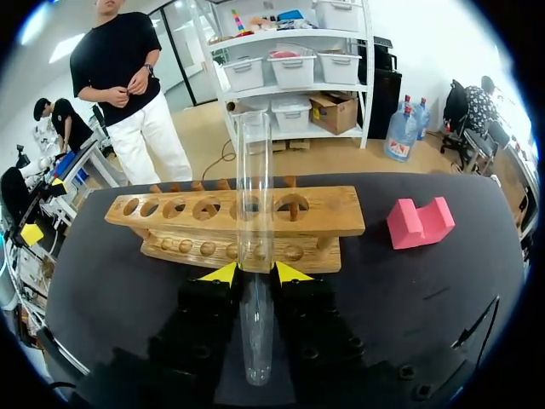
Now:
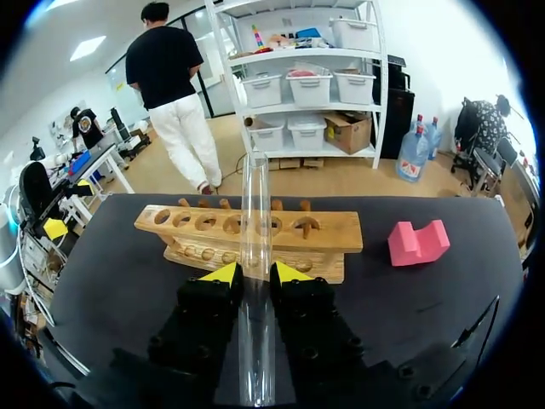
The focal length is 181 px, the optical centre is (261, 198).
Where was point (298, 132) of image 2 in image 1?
[282, 114]
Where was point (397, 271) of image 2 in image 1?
[399, 254]
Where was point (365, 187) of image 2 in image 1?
[354, 167]
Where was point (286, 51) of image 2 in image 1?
[268, 33]
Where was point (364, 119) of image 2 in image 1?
[349, 99]
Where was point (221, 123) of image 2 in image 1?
[204, 111]
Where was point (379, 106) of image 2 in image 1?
[365, 86]
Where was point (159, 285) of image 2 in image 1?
[139, 284]
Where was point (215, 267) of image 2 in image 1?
[196, 260]
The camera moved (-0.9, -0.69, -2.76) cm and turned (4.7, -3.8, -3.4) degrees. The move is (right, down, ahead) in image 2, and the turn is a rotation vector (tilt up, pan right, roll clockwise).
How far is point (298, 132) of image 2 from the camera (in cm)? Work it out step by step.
Match in image 1: (282, 114)
Lens distortion: too large to triangulate
Depth by eye ≈ 131.1 cm
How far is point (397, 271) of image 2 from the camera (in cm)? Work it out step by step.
Match in image 1: (399, 254)
Lens distortion: too large to triangulate
Depth by eye ≈ 15.9 cm
